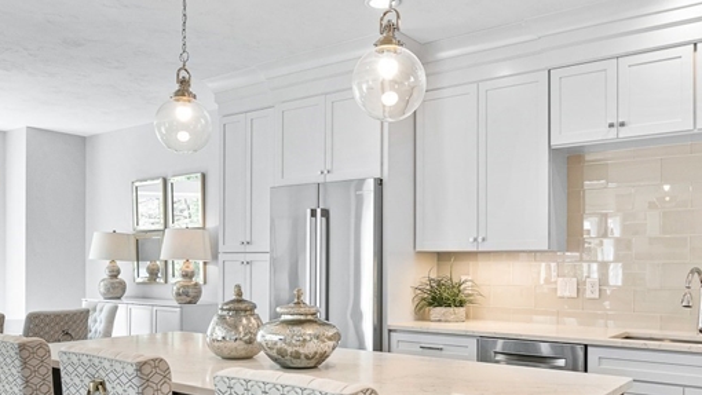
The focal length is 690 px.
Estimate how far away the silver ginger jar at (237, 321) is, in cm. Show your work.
Opposite edges: (236, 284), (236, 359)
Actual size ≈ 28.2 cm
Size in the image = 359 - 284 = 75 px
Depth = focal length * actual size / size in the image = 690 * 28.2 / 75 = 259.4 cm
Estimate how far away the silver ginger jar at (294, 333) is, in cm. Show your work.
Opposite edges: (318, 309), (270, 359)
Actual size ≈ 23.1 cm
Size in the image = sqrt((318 - 270)^2 + (359 - 309)^2) = 69 px
Depth = focal length * actual size / size in the image = 690 * 23.1 / 69 = 231.0 cm
